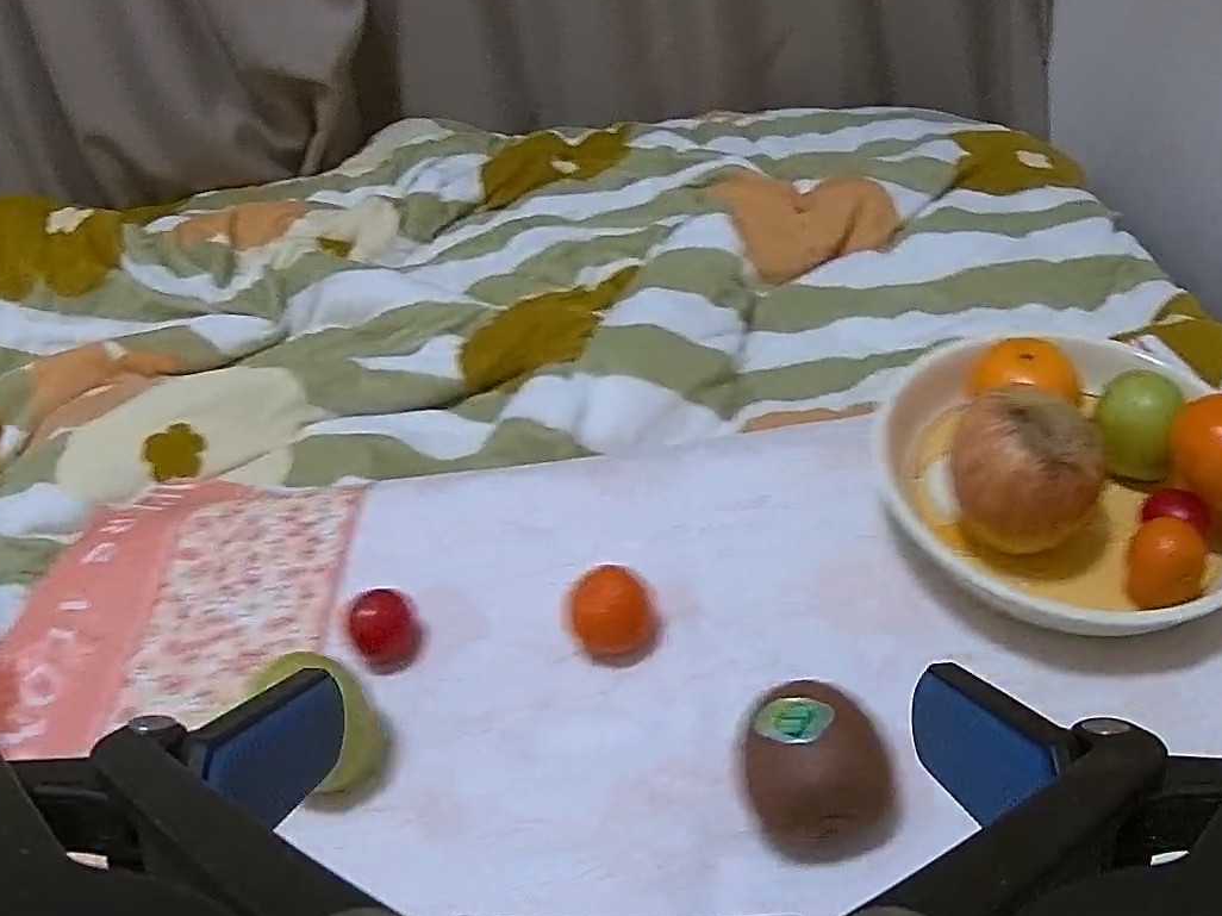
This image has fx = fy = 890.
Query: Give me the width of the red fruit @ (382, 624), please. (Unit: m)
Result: 0.031 m
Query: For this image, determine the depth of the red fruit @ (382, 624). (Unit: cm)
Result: 36.2 cm
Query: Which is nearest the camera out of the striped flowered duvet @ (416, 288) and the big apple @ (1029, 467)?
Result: the big apple
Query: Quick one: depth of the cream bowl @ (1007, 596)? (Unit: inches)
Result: 12.3 in
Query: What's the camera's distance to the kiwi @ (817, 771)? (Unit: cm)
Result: 26.9 cm
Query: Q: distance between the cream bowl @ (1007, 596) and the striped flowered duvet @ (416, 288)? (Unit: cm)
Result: 78.5 cm
